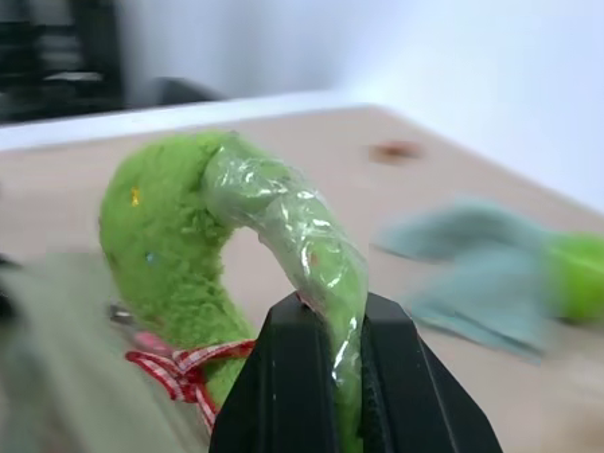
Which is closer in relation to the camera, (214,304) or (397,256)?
(214,304)

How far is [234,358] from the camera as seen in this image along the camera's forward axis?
124 millimetres

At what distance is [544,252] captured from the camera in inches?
17.48

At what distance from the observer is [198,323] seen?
13.1cm

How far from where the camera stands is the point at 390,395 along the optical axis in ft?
0.215

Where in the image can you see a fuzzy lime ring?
(170, 233)

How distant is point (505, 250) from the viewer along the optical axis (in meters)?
0.448

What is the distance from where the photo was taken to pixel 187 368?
0.428ft

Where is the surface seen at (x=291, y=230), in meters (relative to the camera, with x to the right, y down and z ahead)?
(-0.002, 0.001, 0.090)

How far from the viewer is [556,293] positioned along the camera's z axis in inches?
16.82

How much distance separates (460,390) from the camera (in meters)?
0.068

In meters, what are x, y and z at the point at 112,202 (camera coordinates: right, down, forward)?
(-0.053, -0.007, 0.147)

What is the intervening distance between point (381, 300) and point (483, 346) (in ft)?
1.177

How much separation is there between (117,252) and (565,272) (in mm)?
384

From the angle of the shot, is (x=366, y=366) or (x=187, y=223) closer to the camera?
(x=366, y=366)

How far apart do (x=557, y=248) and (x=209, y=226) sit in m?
0.396

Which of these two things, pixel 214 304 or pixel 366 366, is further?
pixel 214 304
